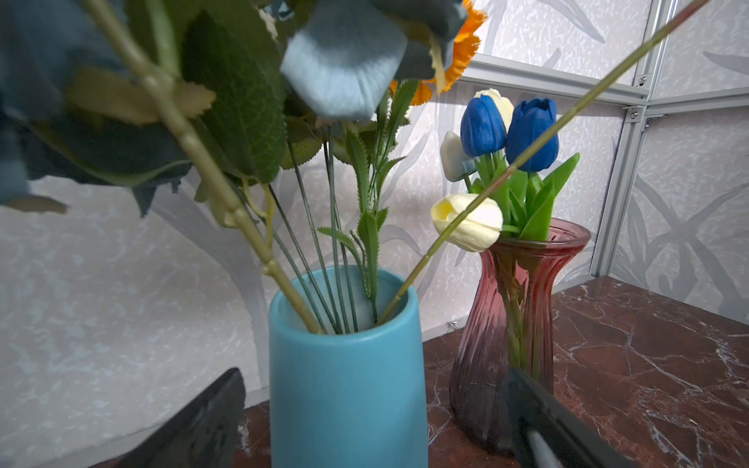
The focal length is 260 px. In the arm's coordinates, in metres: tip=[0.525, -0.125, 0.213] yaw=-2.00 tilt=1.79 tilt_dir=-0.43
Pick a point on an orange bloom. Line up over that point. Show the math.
Orange bloom: at (469, 47)
Where the gripper would land: (373, 395)
Error right in the image ≈ 0.060 m
Error up in the image ≈ 0.093 m
Image right, in the arm's axes = (cos(yaw), sin(yaw)) = (cos(-2.00), sin(-2.00)) = (-0.416, -0.909)
Image up, in the arm's axes = (-sin(yaw), cos(yaw)) = (0.909, -0.416)
Move = error right × image right + error up × image up = 0.060 × (-0.416, -0.909) + 0.093 × (0.909, -0.416) = (0.060, -0.093) m
Target = tip + move = (0.525, -0.125) + (0.060, -0.093) = (0.585, -0.218) m
Length of the move = √(0.060² + (-0.093)²) = 0.111 m
Lined up to begin with (within 0.02 m)? 0.111 ≥ 0.02, so no
